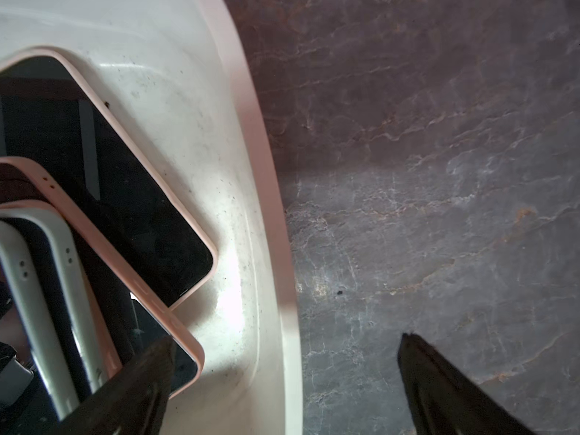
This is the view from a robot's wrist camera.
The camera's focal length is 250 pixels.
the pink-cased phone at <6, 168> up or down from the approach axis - up
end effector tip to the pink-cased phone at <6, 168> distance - 150 mm
